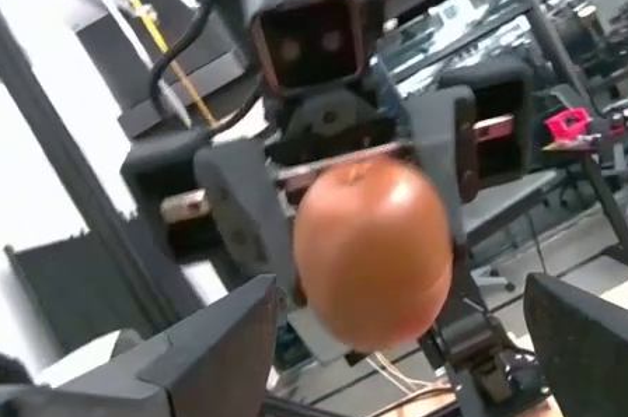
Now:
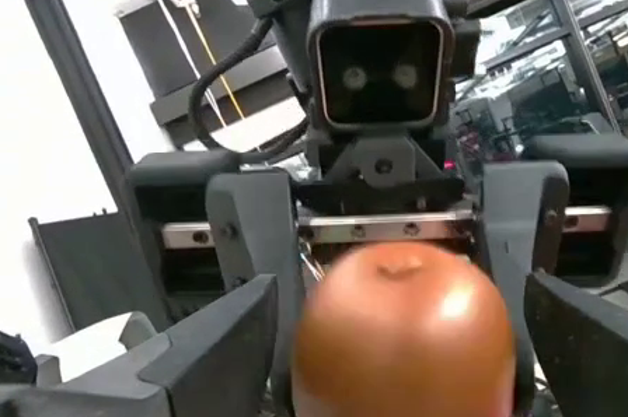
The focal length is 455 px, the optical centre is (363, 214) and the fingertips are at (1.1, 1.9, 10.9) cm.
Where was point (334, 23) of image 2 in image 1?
[267, 8]
